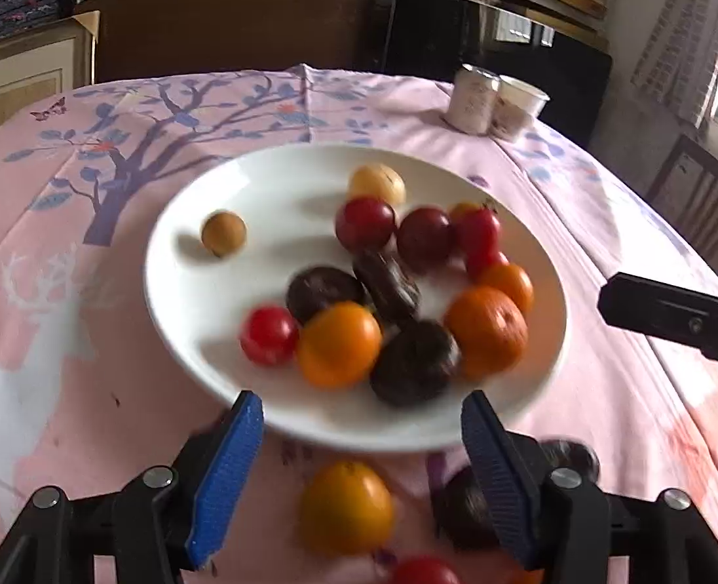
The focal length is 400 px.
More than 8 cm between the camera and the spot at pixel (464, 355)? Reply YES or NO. YES
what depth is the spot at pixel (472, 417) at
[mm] 104 mm
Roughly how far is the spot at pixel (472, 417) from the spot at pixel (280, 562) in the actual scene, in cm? 10.2 cm
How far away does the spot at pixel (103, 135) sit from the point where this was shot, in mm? 364 mm
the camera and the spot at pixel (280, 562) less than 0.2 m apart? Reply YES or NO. YES
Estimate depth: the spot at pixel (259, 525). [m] 0.144 m
